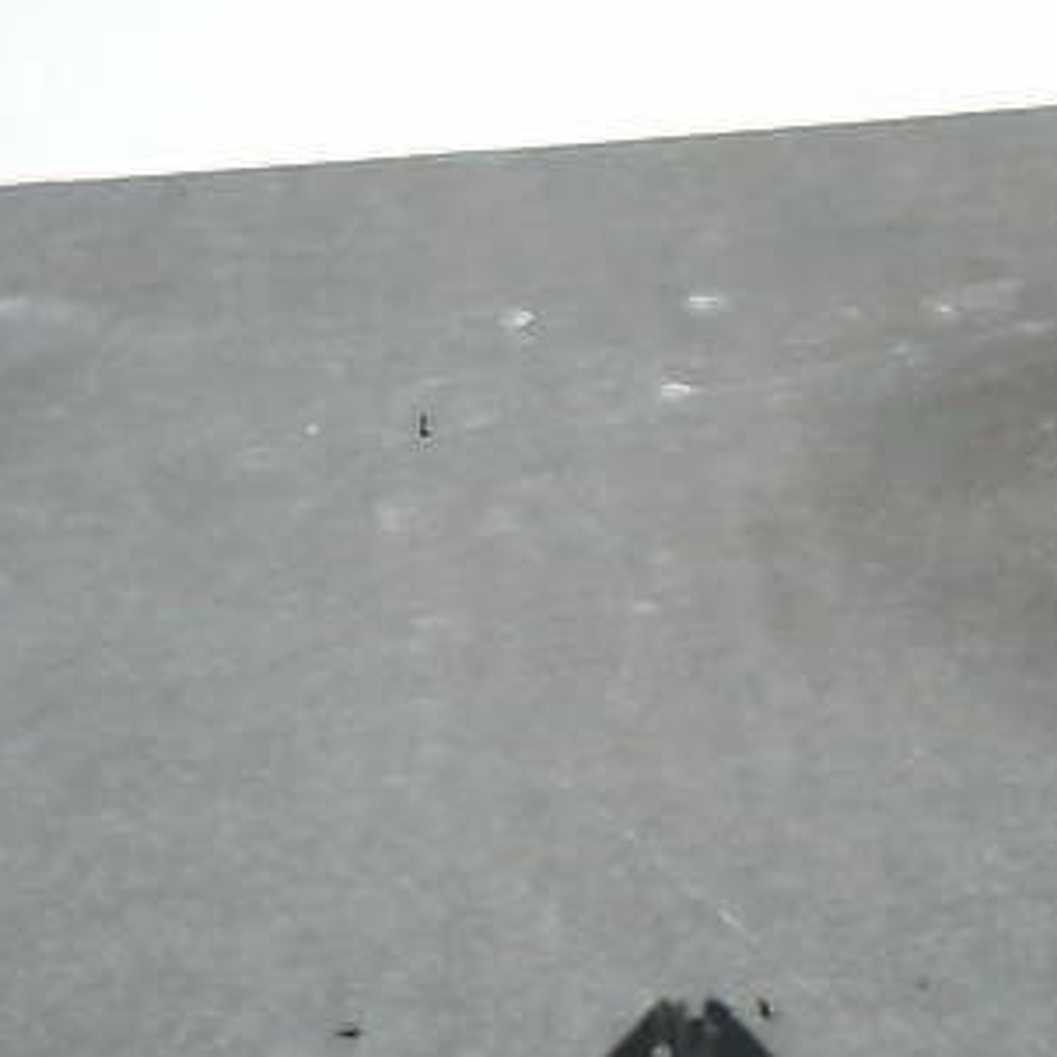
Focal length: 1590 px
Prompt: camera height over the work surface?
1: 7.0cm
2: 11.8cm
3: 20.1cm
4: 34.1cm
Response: 3

